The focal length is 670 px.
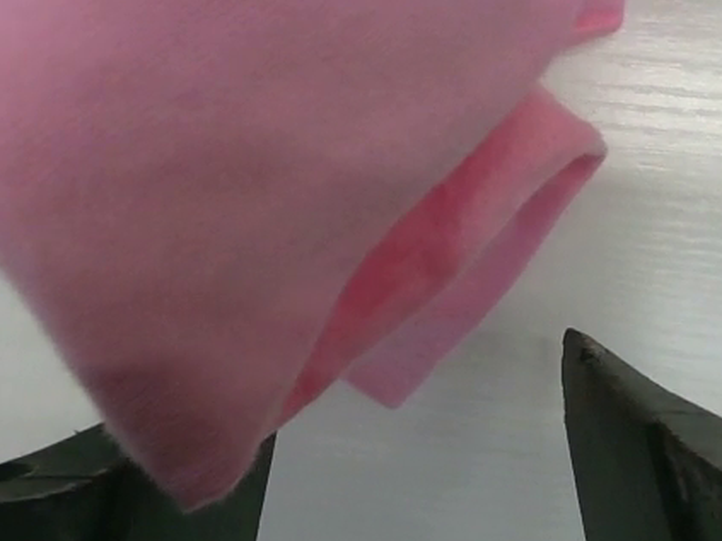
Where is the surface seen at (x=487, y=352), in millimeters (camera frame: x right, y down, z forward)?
(32, 20, 165)

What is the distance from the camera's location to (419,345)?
0.153 meters

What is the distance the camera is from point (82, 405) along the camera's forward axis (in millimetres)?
198

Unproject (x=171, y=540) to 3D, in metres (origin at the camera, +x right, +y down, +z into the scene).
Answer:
(-0.024, 0.035, 0.088)

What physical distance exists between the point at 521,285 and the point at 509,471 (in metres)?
0.051

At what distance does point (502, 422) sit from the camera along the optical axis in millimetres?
169

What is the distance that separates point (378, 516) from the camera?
18.5 cm

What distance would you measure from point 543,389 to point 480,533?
4.6cm

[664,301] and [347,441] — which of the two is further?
[347,441]

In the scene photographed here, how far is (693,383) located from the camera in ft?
0.509

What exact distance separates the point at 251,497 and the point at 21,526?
7.3cm

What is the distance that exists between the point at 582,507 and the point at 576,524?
0.053 meters

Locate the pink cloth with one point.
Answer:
[253,130]

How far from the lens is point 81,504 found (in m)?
0.066

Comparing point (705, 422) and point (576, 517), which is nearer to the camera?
point (705, 422)

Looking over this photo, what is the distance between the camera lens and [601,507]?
0.113 metres

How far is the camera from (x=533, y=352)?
0.162 metres

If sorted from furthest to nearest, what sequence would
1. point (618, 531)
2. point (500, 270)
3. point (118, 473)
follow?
point (500, 270), point (618, 531), point (118, 473)
